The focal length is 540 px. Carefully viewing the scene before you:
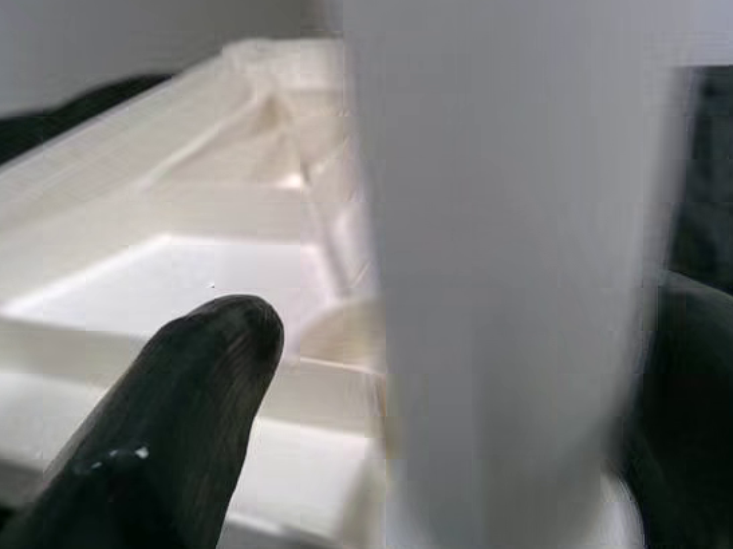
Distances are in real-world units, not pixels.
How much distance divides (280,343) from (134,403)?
0.126ft

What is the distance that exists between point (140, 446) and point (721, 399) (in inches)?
2.62

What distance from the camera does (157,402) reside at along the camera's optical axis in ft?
0.211

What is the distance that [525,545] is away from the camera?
7.2 cm

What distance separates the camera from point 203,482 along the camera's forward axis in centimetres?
6.6

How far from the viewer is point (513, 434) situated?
0.062 meters

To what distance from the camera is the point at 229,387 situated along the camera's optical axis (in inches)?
2.96

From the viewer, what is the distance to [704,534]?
0.065 metres

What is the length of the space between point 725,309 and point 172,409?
70mm

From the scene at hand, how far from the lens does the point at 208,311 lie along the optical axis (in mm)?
86

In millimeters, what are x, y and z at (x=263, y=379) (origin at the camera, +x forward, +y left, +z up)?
(89, 17, -17)

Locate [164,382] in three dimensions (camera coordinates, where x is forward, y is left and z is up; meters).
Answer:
(0.067, 0.025, -0.013)

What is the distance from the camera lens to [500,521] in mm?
70

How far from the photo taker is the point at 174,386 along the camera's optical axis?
67mm

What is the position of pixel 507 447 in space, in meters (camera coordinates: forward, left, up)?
(0.063, -0.016, -0.020)
